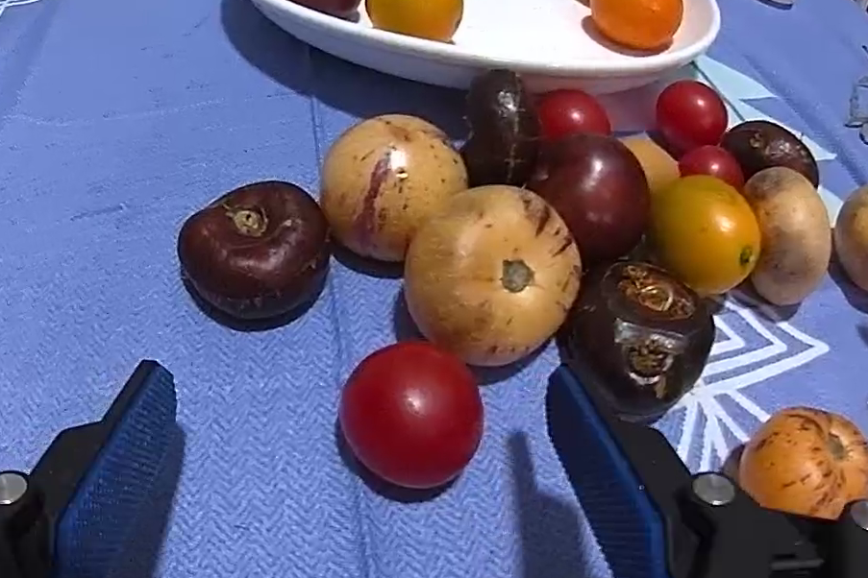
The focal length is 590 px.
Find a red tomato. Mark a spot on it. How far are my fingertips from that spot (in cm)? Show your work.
Where the fingertips would meet: at (358, 372), depth ≈ 13.1 cm
Red tomato: at (413, 411), depth ≈ 11.5 cm
Ahead = object depth - fingertip depth = 11.5 - 13.1 = -1.6 cm
Right of the fingertips ≈ 1.1 cm
Down from the fingertips ≈ 0.4 cm
Distance = √(ahead² + right² + down²) = √((-1.6)² + 1.1² + 0.4²) = 2.0 cm
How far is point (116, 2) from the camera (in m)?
0.301
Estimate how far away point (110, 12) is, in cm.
29.1
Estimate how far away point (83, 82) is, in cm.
24.1
